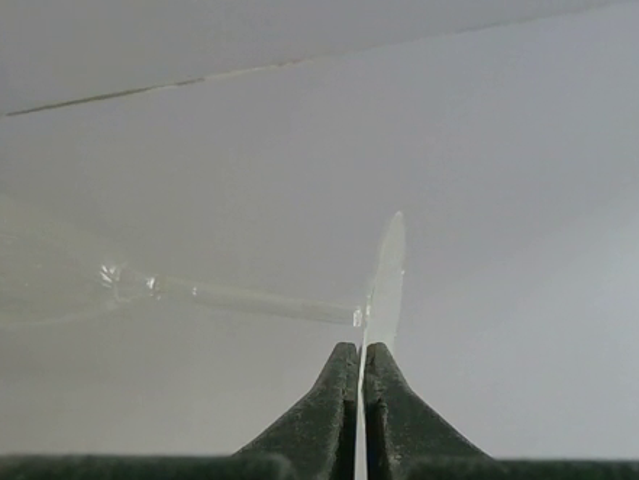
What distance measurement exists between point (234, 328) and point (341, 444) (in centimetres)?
38.5

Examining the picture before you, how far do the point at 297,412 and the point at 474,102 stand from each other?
1.417ft

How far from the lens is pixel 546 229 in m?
0.418

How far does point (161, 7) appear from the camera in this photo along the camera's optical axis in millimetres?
491

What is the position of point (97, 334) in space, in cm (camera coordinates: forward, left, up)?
(48.6, 18.6, -8.0)

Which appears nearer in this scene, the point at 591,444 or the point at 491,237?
the point at 591,444

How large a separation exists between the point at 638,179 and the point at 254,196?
1.010 feet

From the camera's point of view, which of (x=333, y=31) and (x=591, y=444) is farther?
(x=333, y=31)

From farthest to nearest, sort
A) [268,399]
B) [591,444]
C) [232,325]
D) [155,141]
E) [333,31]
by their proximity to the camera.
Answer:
1. [155,141]
2. [333,31]
3. [232,325]
4. [268,399]
5. [591,444]

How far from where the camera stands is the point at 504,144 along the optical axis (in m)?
0.454

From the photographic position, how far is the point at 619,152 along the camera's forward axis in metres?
0.425

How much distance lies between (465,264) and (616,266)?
0.108 metres

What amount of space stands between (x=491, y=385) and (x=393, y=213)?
0.508ft

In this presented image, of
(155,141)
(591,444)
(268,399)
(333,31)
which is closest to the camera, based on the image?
(591,444)

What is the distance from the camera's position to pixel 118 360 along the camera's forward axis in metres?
0.472

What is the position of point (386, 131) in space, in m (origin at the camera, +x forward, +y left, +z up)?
(0.489, -0.057, 0.092)

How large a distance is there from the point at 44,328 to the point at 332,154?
289 mm

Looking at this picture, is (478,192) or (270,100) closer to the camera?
(478,192)

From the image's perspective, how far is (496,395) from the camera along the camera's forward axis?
382 millimetres

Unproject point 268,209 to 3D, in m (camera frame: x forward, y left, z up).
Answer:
(0.491, 0.042, 0.025)

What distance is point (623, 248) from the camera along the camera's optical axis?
1.302 ft

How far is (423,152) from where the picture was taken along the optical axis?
1.548 ft

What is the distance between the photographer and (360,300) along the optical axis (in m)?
0.439
